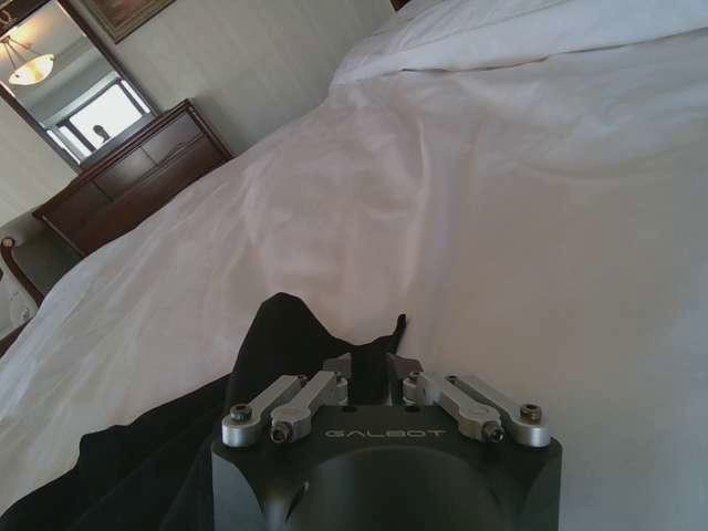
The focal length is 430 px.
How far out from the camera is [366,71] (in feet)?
3.377

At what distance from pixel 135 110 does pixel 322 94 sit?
4.250ft

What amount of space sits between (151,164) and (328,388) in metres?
2.851

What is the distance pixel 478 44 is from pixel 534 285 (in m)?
0.491

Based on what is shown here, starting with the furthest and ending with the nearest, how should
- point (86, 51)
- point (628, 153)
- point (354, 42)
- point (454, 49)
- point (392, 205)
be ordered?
point (354, 42)
point (86, 51)
point (454, 49)
point (392, 205)
point (628, 153)

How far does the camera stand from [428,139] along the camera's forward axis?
475mm

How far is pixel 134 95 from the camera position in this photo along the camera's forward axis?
2.862 meters

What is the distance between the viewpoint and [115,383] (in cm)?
43.6

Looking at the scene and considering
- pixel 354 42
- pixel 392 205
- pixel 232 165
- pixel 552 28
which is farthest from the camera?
pixel 354 42

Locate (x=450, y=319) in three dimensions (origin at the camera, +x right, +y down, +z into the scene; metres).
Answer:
(0.057, 0.028, 0.242)

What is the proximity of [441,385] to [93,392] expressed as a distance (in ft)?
1.409

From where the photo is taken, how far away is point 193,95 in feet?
9.798

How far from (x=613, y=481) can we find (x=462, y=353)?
0.287 feet

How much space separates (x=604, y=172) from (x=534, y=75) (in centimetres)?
21.9

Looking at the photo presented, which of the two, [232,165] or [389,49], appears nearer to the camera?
[389,49]

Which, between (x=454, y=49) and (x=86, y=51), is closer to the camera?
(x=454, y=49)

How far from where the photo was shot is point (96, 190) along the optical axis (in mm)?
2613

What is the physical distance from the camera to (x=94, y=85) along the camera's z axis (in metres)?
2.793

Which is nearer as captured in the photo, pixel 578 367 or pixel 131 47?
pixel 578 367

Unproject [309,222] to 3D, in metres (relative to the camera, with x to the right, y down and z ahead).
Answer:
(-0.044, -0.051, 0.478)

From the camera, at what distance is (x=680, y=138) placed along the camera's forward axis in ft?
0.821

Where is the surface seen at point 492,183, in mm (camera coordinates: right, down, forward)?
(112, -67, 338)

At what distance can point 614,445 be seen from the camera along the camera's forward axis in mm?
144
